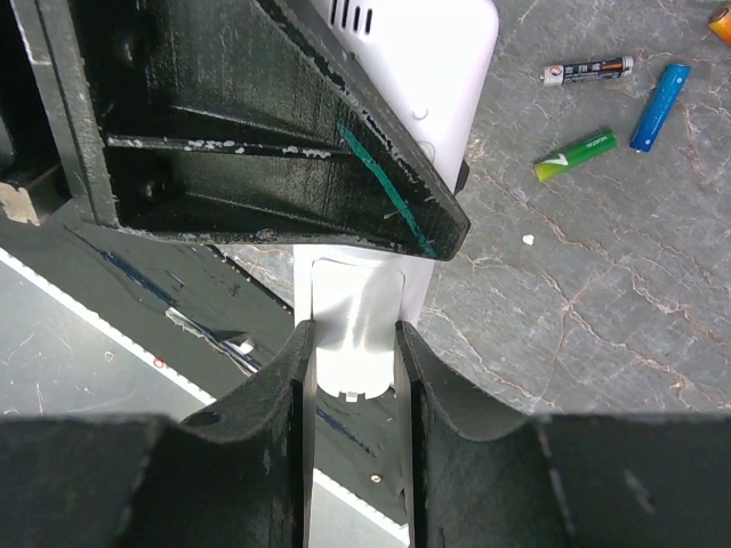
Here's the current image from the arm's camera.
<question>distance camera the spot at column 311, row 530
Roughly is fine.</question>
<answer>44 cm.</answer>
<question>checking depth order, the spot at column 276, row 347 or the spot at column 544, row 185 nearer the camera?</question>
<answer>The spot at column 544, row 185.</answer>
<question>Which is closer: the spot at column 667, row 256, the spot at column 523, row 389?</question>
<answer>The spot at column 667, row 256.</answer>
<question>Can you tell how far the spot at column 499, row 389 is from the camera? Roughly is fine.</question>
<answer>33 cm.</answer>
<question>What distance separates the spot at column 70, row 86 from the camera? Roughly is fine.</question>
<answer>8 cm.</answer>
